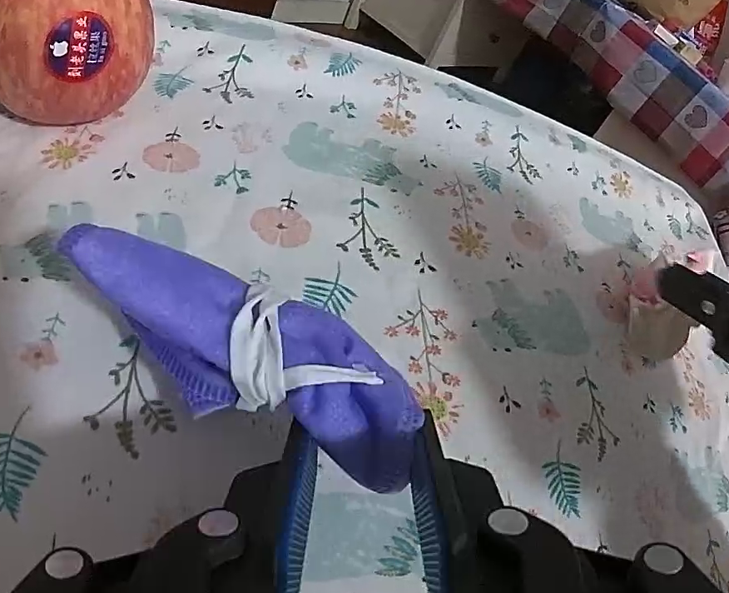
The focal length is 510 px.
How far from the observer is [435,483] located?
3.47 inches

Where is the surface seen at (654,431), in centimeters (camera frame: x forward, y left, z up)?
(20.2, -13.3, -6.2)

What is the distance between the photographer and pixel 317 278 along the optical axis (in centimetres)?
18.3

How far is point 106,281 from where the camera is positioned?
106 millimetres

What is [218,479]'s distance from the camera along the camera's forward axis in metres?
0.127

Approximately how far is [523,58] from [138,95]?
1.696m

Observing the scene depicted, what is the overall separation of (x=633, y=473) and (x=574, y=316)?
7.9 cm

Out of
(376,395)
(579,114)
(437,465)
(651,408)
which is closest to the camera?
(437,465)

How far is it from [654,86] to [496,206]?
956 mm

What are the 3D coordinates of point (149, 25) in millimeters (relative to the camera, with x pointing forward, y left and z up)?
(172, 86, 108)

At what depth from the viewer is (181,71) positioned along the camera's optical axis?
22.9cm

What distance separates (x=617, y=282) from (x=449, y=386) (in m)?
0.146

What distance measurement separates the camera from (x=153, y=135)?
0.196 meters

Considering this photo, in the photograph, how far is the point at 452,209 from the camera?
237mm

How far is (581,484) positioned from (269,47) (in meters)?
0.256

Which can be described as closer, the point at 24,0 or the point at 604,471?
the point at 24,0

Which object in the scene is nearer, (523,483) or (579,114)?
(523,483)

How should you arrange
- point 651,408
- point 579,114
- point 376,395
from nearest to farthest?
1. point 376,395
2. point 651,408
3. point 579,114

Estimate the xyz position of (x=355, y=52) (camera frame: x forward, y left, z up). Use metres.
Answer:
(0.278, 0.005, 0.144)

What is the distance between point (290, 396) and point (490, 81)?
1.748m

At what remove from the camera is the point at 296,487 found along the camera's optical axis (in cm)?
9.1

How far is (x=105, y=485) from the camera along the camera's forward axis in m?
0.113

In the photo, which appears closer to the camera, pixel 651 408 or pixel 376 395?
pixel 376 395
